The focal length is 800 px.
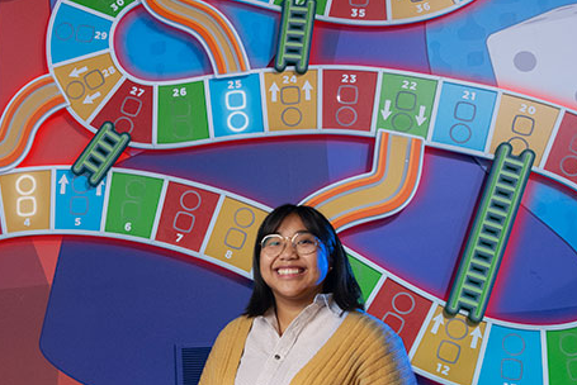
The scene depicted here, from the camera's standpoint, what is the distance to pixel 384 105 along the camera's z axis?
2623 mm

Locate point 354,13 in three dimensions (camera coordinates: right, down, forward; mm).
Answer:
(201, -576, 2689)

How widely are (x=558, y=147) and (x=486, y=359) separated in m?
0.68

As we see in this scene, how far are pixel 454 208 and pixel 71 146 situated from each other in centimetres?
124

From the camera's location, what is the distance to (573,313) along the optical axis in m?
2.51

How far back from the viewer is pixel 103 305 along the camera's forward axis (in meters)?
2.50

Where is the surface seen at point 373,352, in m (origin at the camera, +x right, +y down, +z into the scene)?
(0.16, 0.31, 1.59)

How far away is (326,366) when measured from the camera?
1.57 m

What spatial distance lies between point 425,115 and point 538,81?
0.36 metres

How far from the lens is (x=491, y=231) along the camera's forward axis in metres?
2.53

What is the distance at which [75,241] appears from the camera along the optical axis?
99.9 inches

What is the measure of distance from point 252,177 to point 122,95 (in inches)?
20.3

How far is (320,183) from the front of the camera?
8.46ft

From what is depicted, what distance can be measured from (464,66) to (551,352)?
3.00 feet

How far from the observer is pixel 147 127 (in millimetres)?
2606

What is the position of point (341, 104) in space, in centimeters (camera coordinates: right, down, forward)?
(16, -28, 262)

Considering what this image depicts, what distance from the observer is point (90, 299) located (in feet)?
8.21

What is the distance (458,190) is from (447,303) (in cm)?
35
